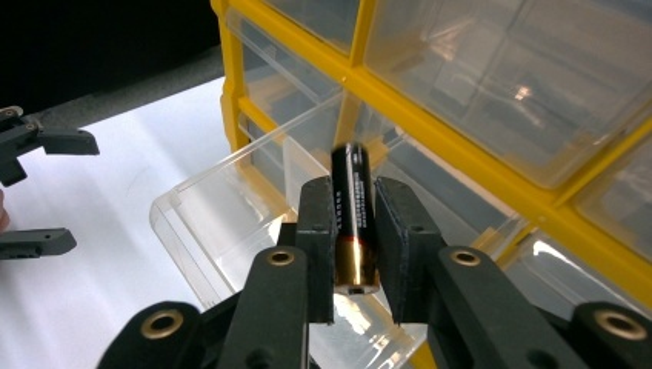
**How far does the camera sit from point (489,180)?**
0.152 meters

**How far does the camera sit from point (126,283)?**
0.313 meters

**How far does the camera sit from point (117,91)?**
1.247 meters

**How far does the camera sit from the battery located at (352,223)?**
0.097 meters

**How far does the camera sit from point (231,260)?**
0.340 meters

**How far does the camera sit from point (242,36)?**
0.236 meters

